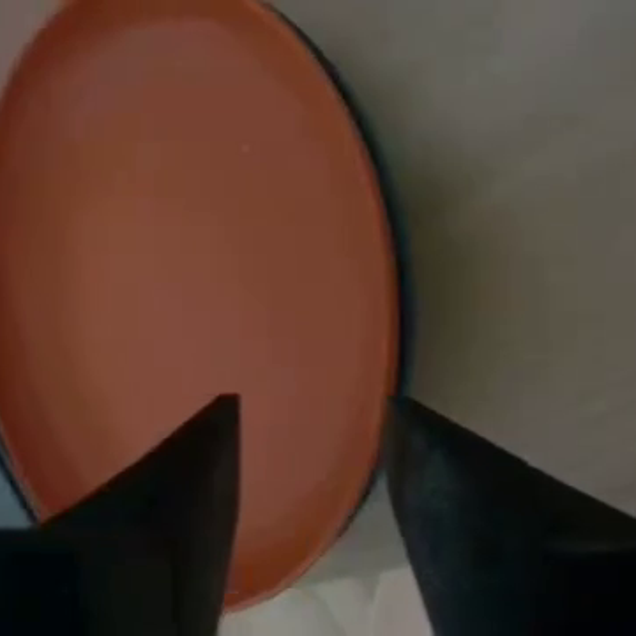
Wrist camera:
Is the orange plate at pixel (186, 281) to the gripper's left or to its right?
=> left
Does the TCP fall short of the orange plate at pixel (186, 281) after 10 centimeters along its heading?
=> no
